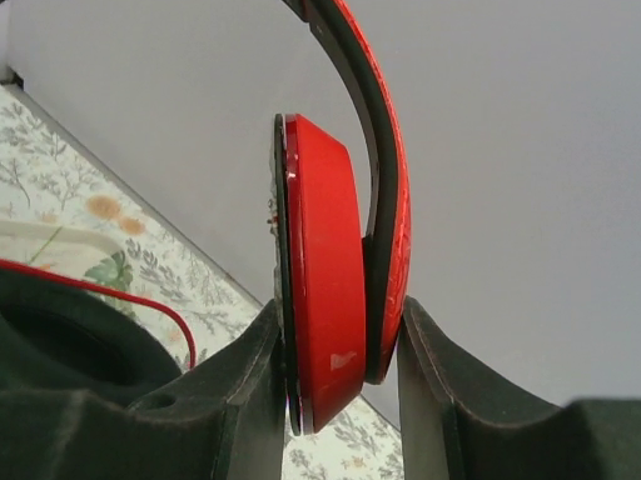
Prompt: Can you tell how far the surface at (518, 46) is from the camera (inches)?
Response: The depth is 16.2 inches.

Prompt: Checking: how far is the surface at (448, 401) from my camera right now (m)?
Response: Around 0.072 meters.

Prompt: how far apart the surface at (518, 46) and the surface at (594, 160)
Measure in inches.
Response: Best guess: 4.7 inches.

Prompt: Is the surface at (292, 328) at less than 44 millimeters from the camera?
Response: No

